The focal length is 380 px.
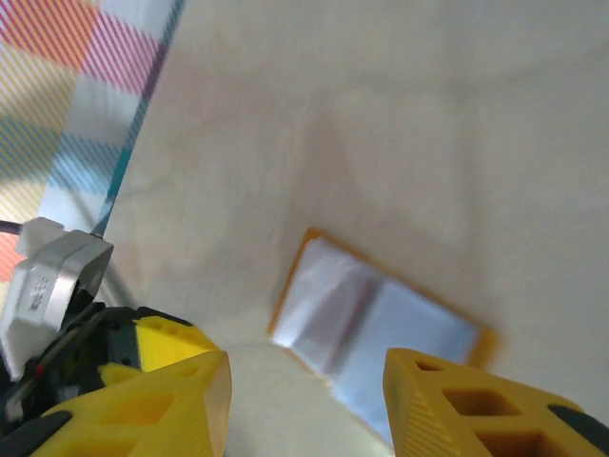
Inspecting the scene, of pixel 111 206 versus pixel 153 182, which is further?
pixel 111 206

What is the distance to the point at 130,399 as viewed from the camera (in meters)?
0.071

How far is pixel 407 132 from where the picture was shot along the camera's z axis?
0.870 feet

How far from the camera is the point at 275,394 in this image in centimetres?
31.7

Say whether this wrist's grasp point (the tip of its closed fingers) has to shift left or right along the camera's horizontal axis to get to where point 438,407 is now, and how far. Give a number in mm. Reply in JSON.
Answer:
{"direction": "right", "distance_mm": 22}

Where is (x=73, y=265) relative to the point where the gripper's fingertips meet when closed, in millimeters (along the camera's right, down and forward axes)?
(-114, -17, 92)

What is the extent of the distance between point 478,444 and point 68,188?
2.171 feet

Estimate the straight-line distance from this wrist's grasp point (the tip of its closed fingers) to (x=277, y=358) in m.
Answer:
0.240

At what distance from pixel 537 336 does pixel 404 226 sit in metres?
0.101

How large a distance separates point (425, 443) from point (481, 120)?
8.64 inches

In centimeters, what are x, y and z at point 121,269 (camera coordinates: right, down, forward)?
(-25.1, 5.6, 52.3)

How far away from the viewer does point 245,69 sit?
1.291 feet

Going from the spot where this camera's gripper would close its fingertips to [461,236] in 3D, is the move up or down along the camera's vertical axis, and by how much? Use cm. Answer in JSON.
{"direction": "up", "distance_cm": 3.1}

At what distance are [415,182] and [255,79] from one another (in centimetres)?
21.3

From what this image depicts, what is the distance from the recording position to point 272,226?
0.341 meters

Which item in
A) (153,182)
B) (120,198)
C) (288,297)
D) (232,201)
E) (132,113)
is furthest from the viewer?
(132,113)

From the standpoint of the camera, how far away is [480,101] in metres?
0.235

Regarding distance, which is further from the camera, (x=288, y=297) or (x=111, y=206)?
(x=111, y=206)

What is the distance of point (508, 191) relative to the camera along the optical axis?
21.9 centimetres

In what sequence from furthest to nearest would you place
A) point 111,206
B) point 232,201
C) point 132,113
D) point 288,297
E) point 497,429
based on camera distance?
point 111,206, point 132,113, point 232,201, point 288,297, point 497,429

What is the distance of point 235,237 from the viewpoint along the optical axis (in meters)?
0.373

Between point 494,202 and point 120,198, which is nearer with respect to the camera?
point 494,202

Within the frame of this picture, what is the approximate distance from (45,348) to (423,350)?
0.218 meters

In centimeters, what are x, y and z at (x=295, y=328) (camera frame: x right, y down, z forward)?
(-0.4, 8.1, 30.7)

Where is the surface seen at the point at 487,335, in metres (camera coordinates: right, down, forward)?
(0.110, 0.062, 0.218)

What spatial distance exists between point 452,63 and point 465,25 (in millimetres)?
25

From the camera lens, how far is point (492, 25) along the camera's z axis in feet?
0.771
